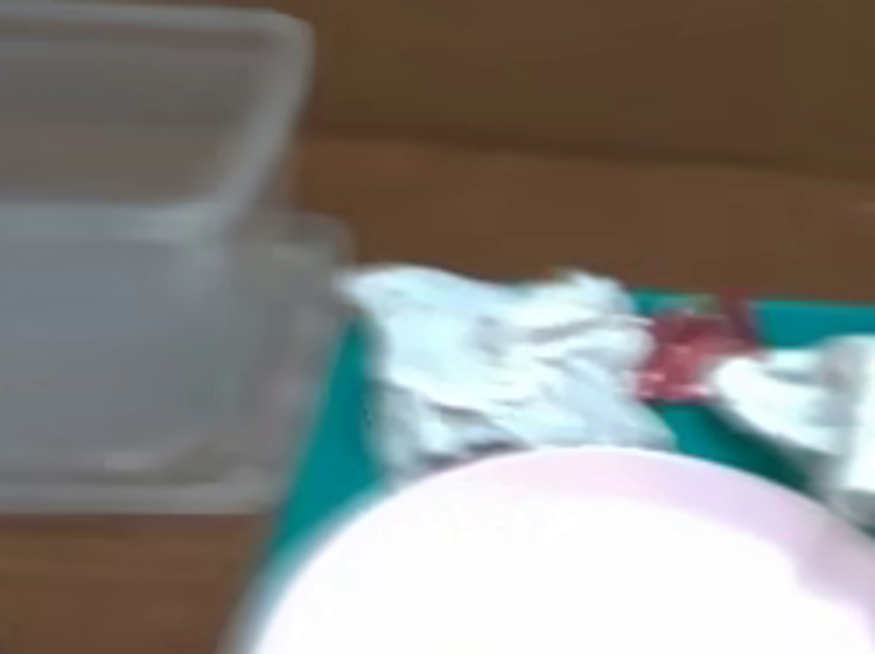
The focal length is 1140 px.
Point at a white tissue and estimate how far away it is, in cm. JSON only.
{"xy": [502, 361], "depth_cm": 37.8}
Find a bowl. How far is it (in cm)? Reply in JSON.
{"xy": [565, 557], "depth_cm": 32.3}
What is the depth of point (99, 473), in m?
0.357
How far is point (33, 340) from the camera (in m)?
0.387
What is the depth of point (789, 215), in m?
0.555
